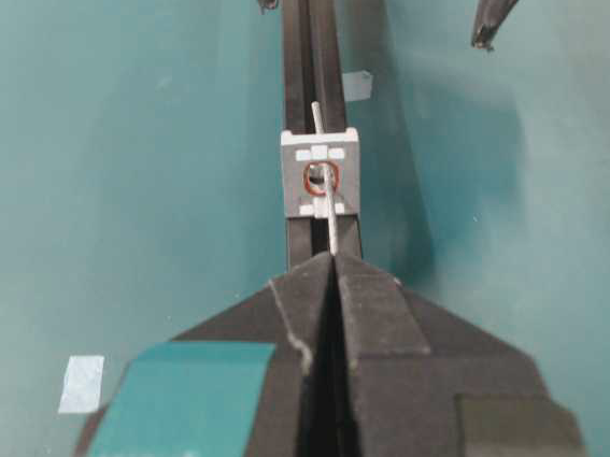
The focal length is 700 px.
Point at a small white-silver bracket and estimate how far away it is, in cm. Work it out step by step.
Position in the image: (305, 152)
Opposite edges: (282, 175), (359, 172)
Span in pixels = sqrt((359 - 282)^2 + (175 - 172)^2) = 77 px
Physical span ≈ 1.9 cm
Distance from the camera = focal length * physical span / span in pixels = 700 * 1.9 / 77 = 17.3 cm
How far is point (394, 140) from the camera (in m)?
0.262
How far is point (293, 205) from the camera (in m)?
0.184
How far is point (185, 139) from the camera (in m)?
0.256
